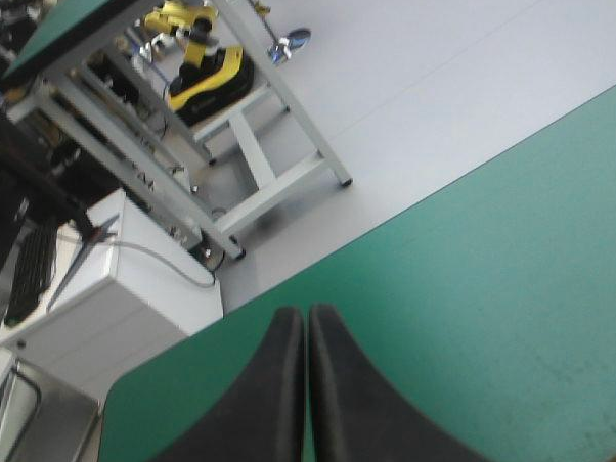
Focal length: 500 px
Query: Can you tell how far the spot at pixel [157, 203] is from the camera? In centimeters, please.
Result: Approximately 155.6cm.
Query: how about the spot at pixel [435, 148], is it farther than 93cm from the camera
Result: Yes.
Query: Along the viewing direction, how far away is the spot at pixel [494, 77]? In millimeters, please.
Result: Approximately 1617mm.
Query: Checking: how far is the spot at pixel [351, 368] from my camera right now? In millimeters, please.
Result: Approximately 88mm.
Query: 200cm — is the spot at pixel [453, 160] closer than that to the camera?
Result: Yes.
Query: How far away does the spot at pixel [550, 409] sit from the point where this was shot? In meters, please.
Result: Approximately 0.389m.
